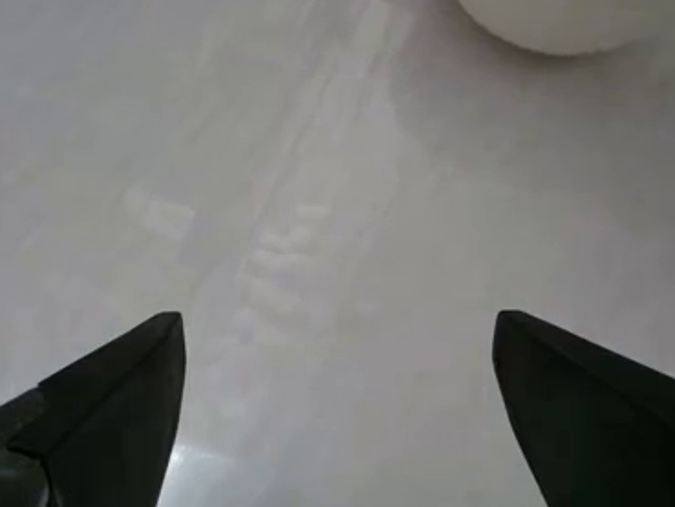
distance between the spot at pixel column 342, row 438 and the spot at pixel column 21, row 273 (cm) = 16
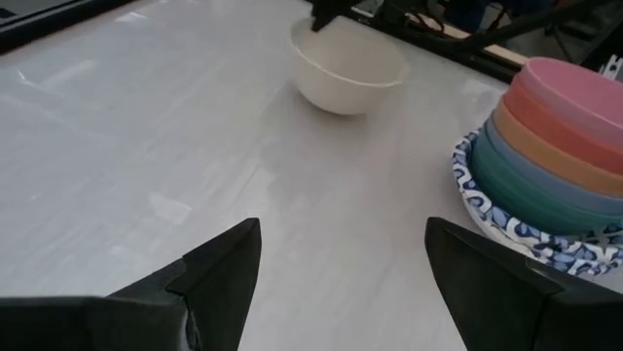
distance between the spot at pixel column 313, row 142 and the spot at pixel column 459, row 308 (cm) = 30
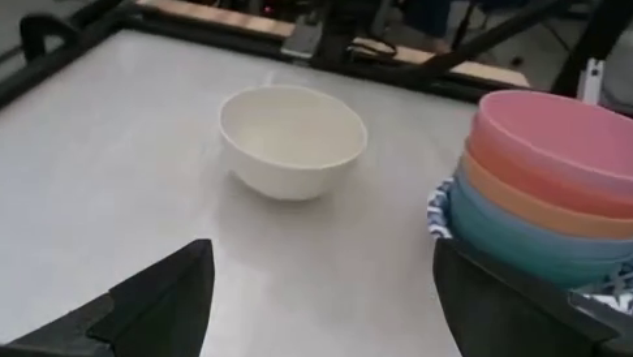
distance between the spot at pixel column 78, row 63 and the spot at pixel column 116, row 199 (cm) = 32
